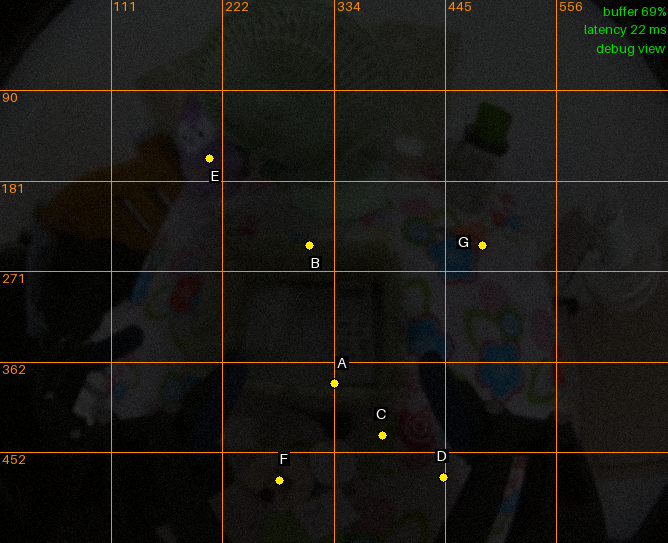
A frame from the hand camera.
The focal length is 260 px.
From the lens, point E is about 37.6 centimeters away.
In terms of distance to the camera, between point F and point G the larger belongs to point G.
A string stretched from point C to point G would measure 31.1 centimeters.
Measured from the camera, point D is 21.3 centimeters away.
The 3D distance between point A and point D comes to 17.7 centimeters.
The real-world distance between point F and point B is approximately 26.3 centimeters.
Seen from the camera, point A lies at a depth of 25.5 centimeters.
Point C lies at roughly 24.7 centimeters from the camera.
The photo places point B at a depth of 26.3 centimeters.
